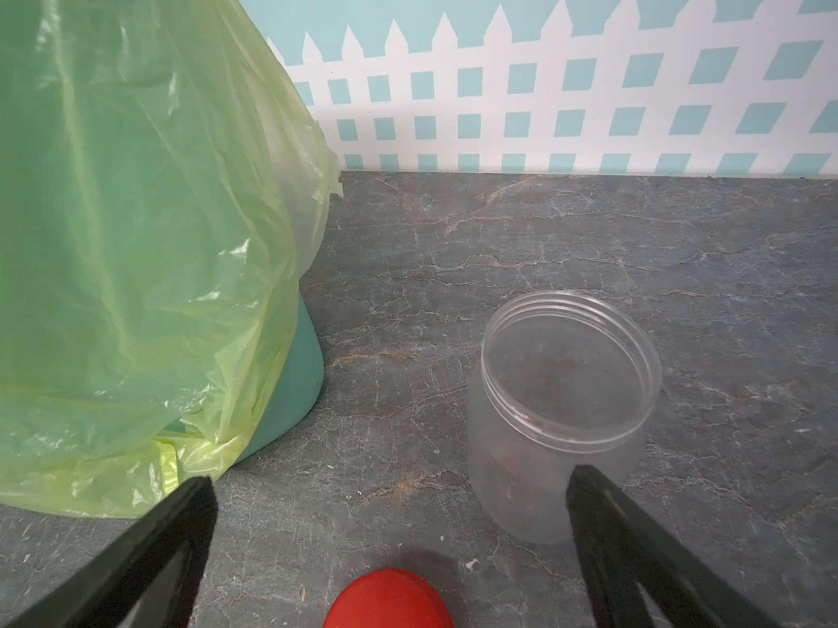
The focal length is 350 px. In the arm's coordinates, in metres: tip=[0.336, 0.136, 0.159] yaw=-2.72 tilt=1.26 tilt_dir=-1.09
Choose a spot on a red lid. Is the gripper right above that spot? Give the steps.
Red lid: pixel (387, 599)
Where the gripper would land: (424, 590)
Error right in the picture ≈ -0.018 m
Error up in the picture ≈ -0.004 m
Picture right, in the arm's axes = (cos(yaw), sin(yaw)) = (cos(-2.72), sin(-2.72)) = (-0.912, -0.409)
Picture up, in the arm's axes = (-sin(yaw), cos(yaw)) = (0.409, -0.912)
Move = error right * picture right + error up * picture up = -0.018 * (-0.912, -0.409) + (-0.004) * (0.409, -0.912) = (0.015, 0.011) m
New position = tip + move = (0.336, 0.136) + (0.015, 0.011) = (0.351, 0.147) m
Distance to move = sqrt(0.015^2 + 0.011^2) = 0.019 m
Lined up (within 0.02 m)? 0.019 < 0.02, so yes
